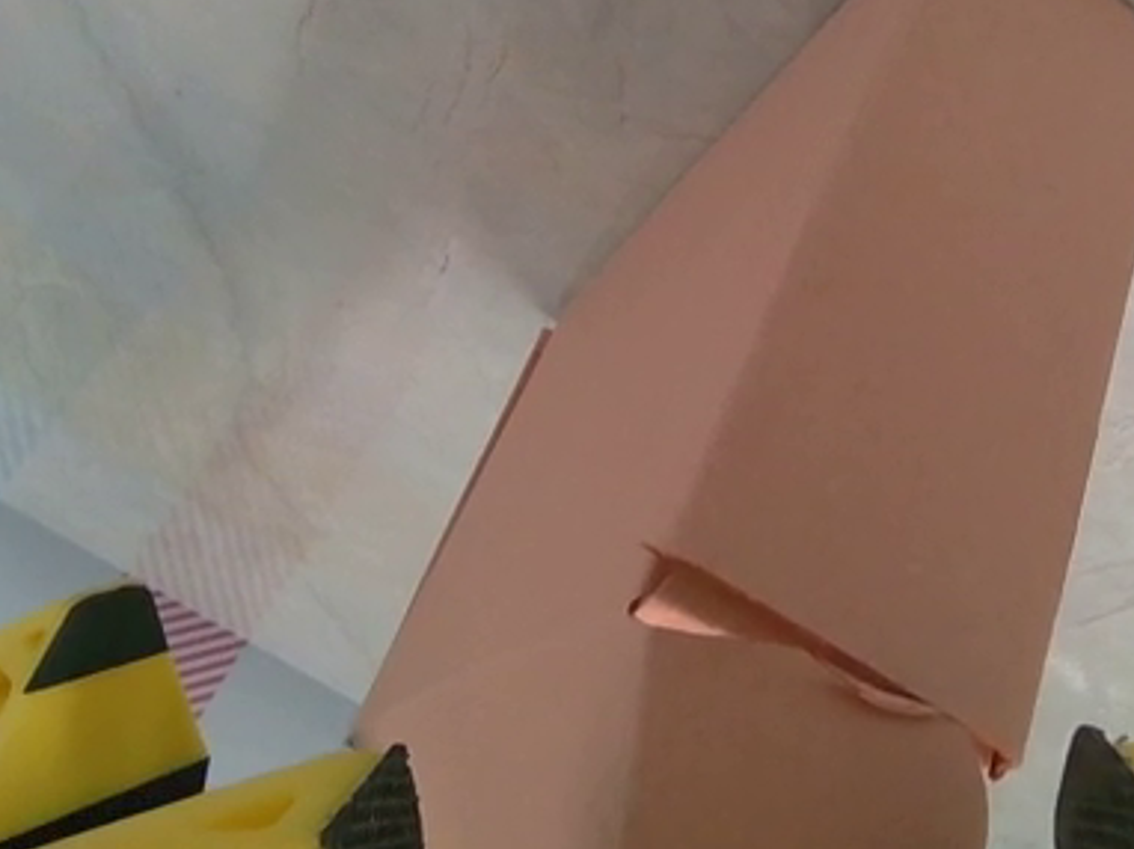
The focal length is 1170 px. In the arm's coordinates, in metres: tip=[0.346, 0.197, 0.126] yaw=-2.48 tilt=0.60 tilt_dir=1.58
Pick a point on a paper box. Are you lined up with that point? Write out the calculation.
Paper box: at (710, 675)
Where the gripper would land if lowered vertically: (788, 678)
Error right in the image ≈ -0.007 m
Error up in the image ≈ 0.001 m
Image right, in the arm's axes = (cos(yaw), sin(yaw)) = (cos(-2.48), sin(-2.48)) = (-0.789, -0.614)
Image up, in the arm's axes = (-sin(yaw), cos(yaw)) = (0.614, -0.789)
Move = error right × image right + error up × image up = -0.007 × (-0.789, -0.614) + 0.001 × (0.614, -0.789) = (0.006, 0.004) m
Goal = tip + move = (0.346, 0.197) + (0.006, 0.004) = (0.352, 0.201) m
Distance to move = √(0.006² + 0.004²) = 0.007 m
Lined up (within 0.02 m)? 0.007 < 0.02, so yes
